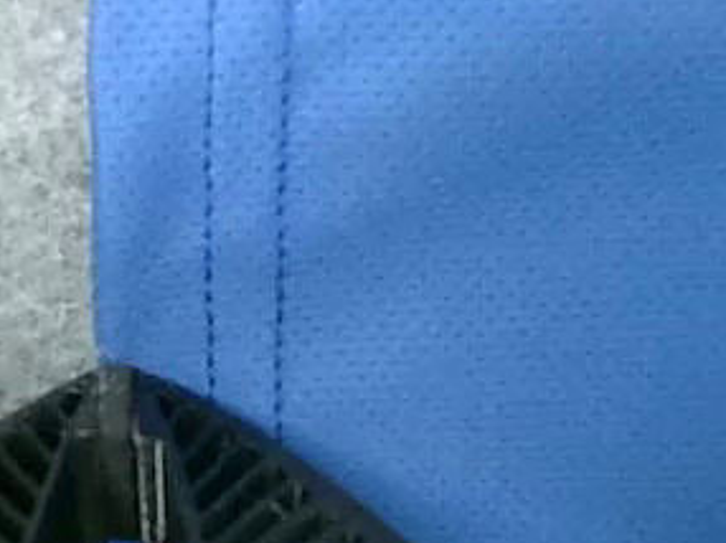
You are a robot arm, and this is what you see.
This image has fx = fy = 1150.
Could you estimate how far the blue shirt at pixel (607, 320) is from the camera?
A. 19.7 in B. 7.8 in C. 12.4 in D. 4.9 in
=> D
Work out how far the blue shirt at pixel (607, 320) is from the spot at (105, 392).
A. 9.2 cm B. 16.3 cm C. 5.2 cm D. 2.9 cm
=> C
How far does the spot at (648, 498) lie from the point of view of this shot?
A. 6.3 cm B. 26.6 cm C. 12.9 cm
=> C
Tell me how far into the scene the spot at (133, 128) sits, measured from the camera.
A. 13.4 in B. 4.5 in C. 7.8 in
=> B
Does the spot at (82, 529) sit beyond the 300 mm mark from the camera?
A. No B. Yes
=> A
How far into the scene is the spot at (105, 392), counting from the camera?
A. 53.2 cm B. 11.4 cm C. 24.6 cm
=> B
